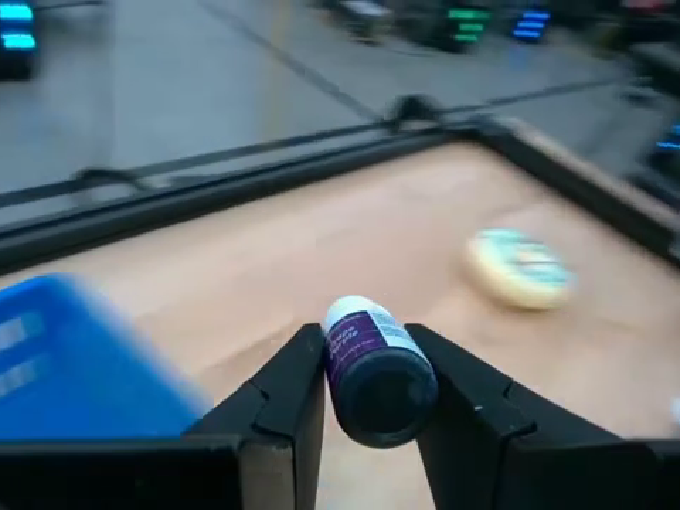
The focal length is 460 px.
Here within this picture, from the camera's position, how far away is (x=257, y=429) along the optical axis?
0.06 metres

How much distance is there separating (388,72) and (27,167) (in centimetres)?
262.4

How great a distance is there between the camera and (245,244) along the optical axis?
1.087 feet

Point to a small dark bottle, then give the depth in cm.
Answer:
(373, 371), 7.8 cm

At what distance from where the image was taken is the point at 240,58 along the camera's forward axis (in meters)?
2.83

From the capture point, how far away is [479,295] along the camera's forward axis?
0.38m

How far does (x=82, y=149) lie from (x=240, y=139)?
2.183ft

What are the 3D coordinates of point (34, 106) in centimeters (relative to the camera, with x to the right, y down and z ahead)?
(-124.5, -60.4, 180.7)

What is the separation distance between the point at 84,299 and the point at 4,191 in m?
1.58

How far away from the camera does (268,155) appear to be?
2073 millimetres

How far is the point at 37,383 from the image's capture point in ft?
0.68

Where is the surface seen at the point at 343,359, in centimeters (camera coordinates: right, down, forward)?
(0.1, 1.9, 8.2)

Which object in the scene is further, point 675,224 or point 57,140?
point 57,140

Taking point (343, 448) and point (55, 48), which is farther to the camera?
point (55, 48)

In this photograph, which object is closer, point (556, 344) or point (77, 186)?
point (556, 344)

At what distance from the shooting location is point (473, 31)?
4361mm

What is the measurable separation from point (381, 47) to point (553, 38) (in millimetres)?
2657

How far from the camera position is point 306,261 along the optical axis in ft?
1.11
